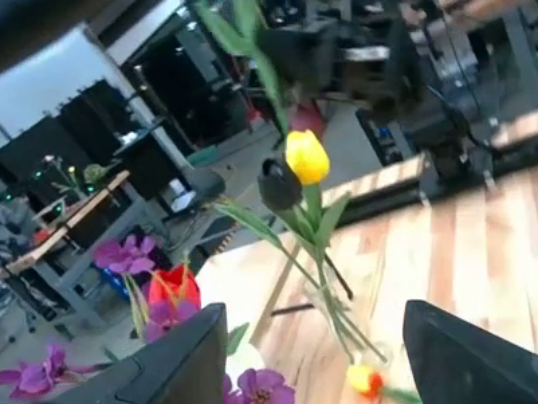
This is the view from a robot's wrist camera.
Counting only the direction the gripper points, the yellow tulip at (307, 160) is ahead of the jaw tips by 0.257 m.
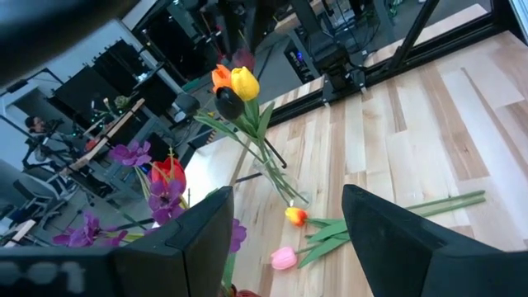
Counting only the direction the gripper points, the long leaf at (327, 247) is ahead of the jaw tips by 0.270 m.
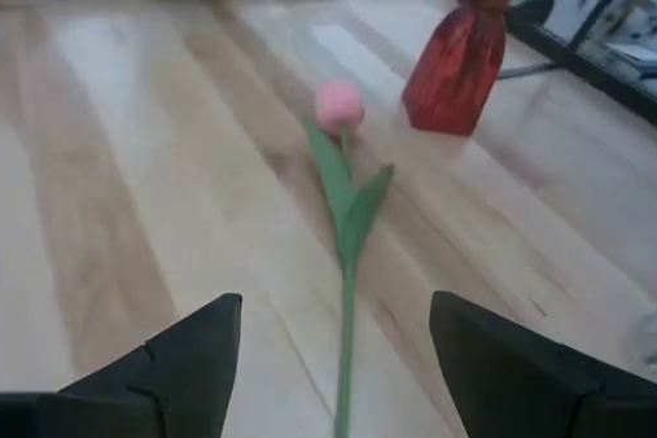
Counting only the direction the gripper points, the pink tulip at (340, 108) is ahead of the jaw tips by 0.216 m.
